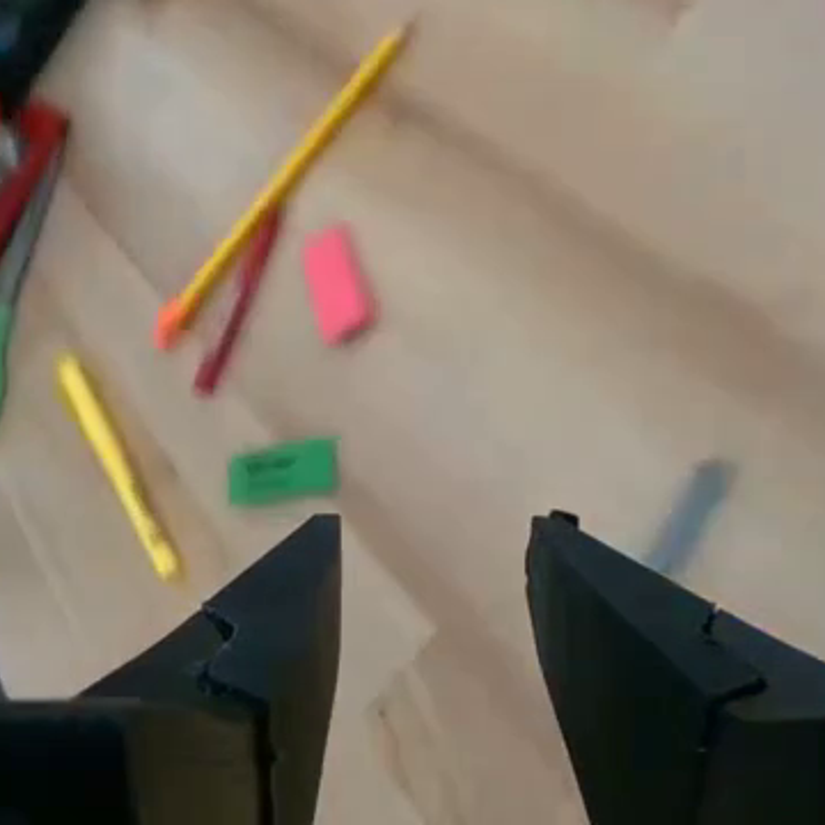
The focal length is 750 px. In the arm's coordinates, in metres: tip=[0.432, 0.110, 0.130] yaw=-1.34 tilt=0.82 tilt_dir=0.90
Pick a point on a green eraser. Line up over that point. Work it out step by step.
Green eraser: at (289, 470)
Where the gripper would land: (660, 576)
Gap right in the picture ≈ -0.132 m
Gap up in the picture ≈ 0.042 m
Picture right, in the arm's axes = (cos(yaw), sin(yaw)) = (cos(-1.34), sin(-1.34)) = (0.229, -0.973)
Picture up, in the arm's axes = (-sin(yaw), cos(yaw)) = (0.973, 0.229)
Move = gap right × picture right + gap up × picture up = -0.132 × (0.229, -0.973) + 0.042 × (0.973, 0.229) = (0.011, 0.138) m
Target = tip + move = (0.432, 0.110) + (0.011, 0.138) = (0.443, 0.248) m
Distance to move = √(0.011² + 0.138²) = 0.138 m
Lined up before the move (within 0.02 m)? 0.138 ≥ 0.02, so no
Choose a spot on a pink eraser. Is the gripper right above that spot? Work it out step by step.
Pink eraser: at (328, 260)
Where the gripper would land: (660, 576)
Gap right in the picture ≈ -0.115 m
Gap up in the picture ≈ 0.127 m
Picture right, in the arm's axes = (cos(yaw), sin(yaw)) = (cos(-1.34), sin(-1.34)) = (0.229, -0.973)
Picture up, in the arm's axes = (-sin(yaw), cos(yaw)) = (0.973, 0.229)
Move = gap right × picture right + gap up × picture up = -0.115 × (0.229, -0.973) + 0.127 × (0.973, 0.229) = (0.097, 0.141) m
Target = tip + move = (0.432, 0.110) + (0.097, 0.141) = (0.529, 0.251) m
Distance to move = √(0.097² + 0.141²) = 0.171 m
Lined up (within 0.02 m)? 0.171 ≥ 0.02, so no
